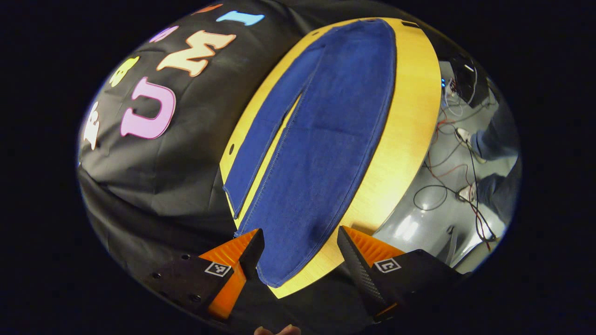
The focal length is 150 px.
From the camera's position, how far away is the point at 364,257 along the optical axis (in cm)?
8.3

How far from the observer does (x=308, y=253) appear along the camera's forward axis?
188 millimetres

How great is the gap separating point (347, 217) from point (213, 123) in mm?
729

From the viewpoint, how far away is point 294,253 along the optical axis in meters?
0.205

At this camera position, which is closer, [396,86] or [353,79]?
[396,86]

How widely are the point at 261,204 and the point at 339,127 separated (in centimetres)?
23.6

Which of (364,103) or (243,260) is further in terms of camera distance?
(364,103)

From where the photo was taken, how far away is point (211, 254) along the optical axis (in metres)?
0.082

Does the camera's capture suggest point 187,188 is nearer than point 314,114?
No

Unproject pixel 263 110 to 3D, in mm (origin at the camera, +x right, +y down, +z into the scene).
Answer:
(-115, -233, 465)

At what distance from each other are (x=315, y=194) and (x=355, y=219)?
74mm

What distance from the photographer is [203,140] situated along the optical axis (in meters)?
0.624

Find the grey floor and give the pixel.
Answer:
(437, 218)

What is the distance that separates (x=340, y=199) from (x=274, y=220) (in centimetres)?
14.5

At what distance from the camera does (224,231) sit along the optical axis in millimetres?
728

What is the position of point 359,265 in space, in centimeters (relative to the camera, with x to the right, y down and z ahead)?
(4.3, 7.5, 7.7)

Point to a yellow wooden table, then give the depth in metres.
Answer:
(405, 121), 0.139 metres

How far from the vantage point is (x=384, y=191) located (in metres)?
0.145

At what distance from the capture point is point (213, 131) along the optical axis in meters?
0.639
